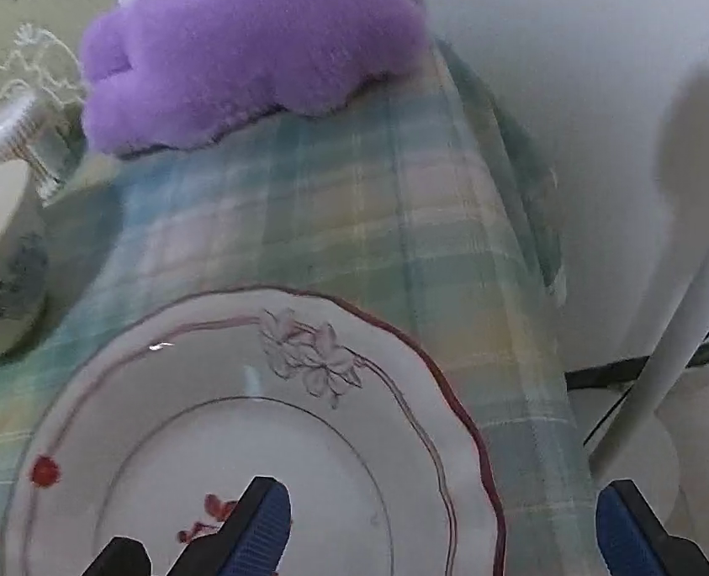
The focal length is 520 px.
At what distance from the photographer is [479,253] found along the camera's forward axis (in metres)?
0.20

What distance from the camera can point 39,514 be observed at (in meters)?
0.15

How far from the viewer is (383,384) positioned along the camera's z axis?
0.15m

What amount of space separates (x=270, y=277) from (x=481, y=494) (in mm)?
137

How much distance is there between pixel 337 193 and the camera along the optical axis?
246 mm

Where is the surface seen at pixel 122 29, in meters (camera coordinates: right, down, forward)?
(-0.157, -0.171, 0.286)

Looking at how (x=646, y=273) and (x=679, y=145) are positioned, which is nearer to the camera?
(x=679, y=145)

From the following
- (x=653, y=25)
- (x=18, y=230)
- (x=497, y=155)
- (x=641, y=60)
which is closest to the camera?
(x=18, y=230)

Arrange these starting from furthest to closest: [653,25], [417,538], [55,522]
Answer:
[653,25] → [55,522] → [417,538]

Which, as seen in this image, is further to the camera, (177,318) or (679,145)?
(679,145)

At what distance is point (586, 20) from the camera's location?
338 millimetres

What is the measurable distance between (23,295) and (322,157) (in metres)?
0.17

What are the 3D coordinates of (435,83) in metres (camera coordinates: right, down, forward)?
(0.044, -0.122, 0.289)

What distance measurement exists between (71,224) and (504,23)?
0.33 metres

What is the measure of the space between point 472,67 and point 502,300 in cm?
26.6

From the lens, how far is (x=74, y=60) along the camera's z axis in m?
0.34

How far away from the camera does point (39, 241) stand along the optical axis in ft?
0.74

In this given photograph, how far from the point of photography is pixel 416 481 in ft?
0.44

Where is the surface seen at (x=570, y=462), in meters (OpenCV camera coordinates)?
(0.068, 0.055, 0.149)

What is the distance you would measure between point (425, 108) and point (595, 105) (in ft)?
0.72

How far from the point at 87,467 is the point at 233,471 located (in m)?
0.06

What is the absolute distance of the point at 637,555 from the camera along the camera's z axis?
77 mm
